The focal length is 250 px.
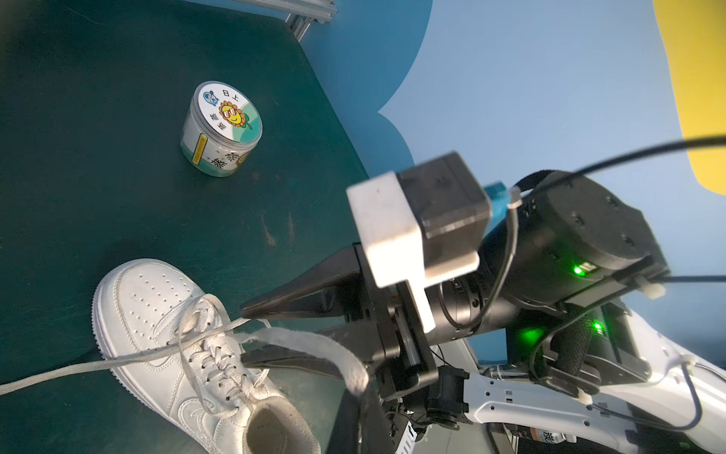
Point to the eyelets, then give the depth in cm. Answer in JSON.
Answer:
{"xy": [203, 367], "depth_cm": 24.7}

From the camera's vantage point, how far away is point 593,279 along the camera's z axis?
12.8cm

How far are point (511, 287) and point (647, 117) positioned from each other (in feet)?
1.633

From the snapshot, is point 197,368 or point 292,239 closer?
point 197,368

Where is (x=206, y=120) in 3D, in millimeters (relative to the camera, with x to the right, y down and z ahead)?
(-176, -141, 297)

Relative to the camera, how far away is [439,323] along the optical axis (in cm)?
15.8

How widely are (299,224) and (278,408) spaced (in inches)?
10.76

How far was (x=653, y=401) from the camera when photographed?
0.607ft

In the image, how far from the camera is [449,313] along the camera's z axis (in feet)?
0.524

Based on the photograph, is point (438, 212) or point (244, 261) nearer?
point (438, 212)

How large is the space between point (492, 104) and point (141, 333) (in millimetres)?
634

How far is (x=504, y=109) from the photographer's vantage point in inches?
19.44

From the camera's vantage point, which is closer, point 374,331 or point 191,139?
point 374,331

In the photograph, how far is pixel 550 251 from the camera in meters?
0.134

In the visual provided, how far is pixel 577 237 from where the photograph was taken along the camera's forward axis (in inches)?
4.90

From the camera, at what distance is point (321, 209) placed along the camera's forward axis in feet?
1.643

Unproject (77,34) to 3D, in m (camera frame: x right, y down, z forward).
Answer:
(-0.333, -0.242, 0.305)

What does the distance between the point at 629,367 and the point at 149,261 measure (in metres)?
0.413
